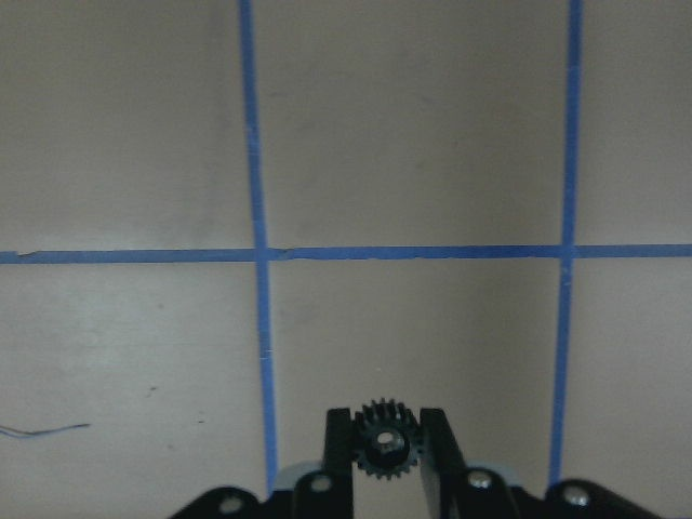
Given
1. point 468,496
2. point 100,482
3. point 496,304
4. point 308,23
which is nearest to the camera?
point 468,496

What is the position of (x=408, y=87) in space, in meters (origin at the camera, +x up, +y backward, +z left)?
(0.127, -0.371, -0.044)

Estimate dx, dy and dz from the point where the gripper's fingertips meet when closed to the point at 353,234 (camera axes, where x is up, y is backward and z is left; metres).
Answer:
(0.077, -0.230, 0.008)

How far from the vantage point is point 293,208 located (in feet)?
1.270

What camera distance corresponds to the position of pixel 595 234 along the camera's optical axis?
390 millimetres

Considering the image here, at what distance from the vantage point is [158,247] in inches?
15.44

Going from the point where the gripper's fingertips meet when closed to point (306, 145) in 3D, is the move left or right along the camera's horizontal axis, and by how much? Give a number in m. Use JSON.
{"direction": "left", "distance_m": 0.043}

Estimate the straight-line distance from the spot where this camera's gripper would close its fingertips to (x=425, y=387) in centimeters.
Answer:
26.2

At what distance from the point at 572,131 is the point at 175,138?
298 mm

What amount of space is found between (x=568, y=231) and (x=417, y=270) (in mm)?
120

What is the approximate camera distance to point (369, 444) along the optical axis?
13.7 cm

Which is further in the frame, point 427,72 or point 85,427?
point 85,427

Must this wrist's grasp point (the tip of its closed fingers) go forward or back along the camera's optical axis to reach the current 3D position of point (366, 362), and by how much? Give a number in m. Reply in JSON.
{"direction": "forward", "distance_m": 0.249}

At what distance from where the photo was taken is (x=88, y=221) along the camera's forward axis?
38.9cm

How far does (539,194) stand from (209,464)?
1.140 ft

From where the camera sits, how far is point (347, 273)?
396 millimetres

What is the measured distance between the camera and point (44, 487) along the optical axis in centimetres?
42.8

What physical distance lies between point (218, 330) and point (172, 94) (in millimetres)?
184

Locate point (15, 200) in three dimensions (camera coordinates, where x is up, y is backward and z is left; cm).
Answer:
(4.5, -38.6, 25.6)

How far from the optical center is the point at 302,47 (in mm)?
367

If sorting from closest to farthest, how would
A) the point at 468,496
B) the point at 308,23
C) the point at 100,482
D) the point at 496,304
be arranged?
the point at 468,496 < the point at 308,23 < the point at 496,304 < the point at 100,482

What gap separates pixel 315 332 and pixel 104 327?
0.169 m

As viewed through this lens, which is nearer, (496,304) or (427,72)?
(427,72)

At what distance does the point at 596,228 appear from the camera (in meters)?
0.390

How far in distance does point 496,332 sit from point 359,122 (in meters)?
0.197

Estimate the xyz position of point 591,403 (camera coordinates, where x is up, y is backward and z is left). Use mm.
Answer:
(-119, -415, -201)

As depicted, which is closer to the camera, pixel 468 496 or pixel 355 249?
pixel 468 496
